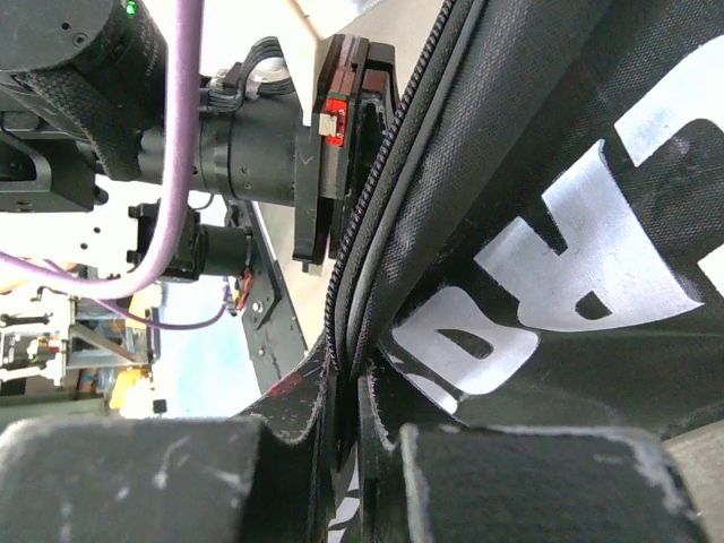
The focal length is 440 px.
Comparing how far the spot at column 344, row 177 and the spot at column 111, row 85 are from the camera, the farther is the spot at column 344, row 177.
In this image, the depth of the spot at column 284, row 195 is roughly 21.0 centimetres.
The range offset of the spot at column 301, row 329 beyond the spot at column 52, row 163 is 27.0 centimetres.
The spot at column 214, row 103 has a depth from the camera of 19.6 centimetres.
